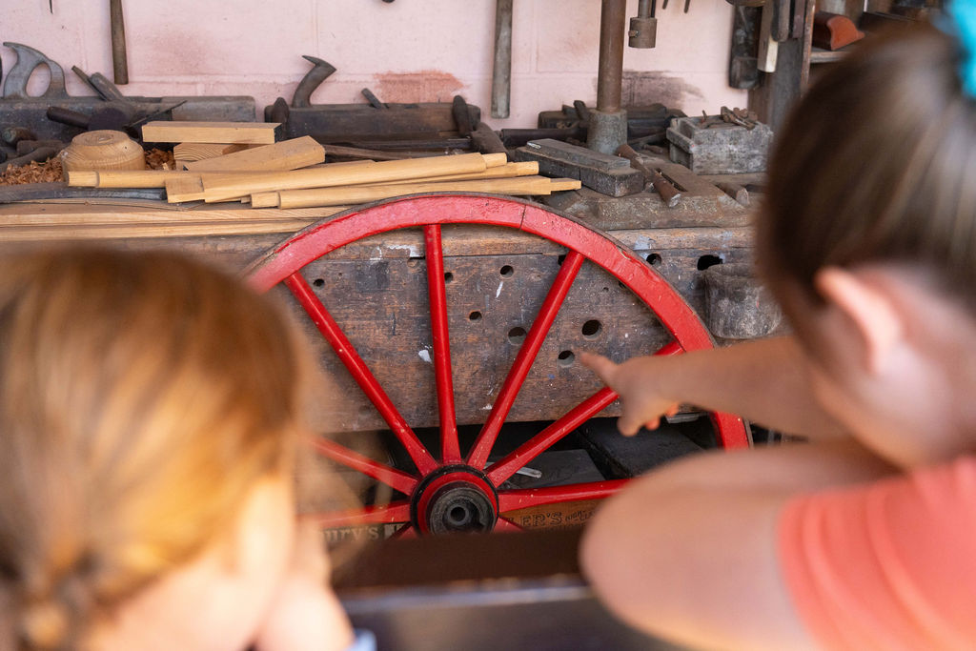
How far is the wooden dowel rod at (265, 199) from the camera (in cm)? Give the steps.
Opposite edges: (250, 200), (279, 199)
True span ≈ 6.2 cm
Span in the image = √((279 − 250)² + (200 − 199)²) = 29 px
Focal length ≈ 950 px
Depth = focal length × true span ÷ span in the image = 950 × 6.2 ÷ 29 = 203.1 cm
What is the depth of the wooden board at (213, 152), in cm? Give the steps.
Opposite edges: (172, 149), (254, 146)
True span ≈ 20.3 cm
Span in the image = √((254 − 172)² + (149 − 146)²) = 82 px
Depth = focal length × true span ÷ span in the image = 950 × 20.3 ÷ 82 = 235.2 cm
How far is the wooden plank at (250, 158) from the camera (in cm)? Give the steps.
Opposite edges: (191, 171), (322, 145)
True span ≈ 31.6 cm
Span in the image = √((322 − 191)² + (171 − 145)²) = 134 px
Depth = focal length × true span ÷ span in the image = 950 × 31.6 ÷ 134 = 224.0 cm
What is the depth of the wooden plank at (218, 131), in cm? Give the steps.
Opposite edges: (141, 132), (275, 134)
True span ≈ 34.1 cm
Span in the image = √((275 − 141)² + (134 − 132)²) = 134 px
Depth = focal length × true span ÷ span in the image = 950 × 34.1 ÷ 134 = 241.8 cm
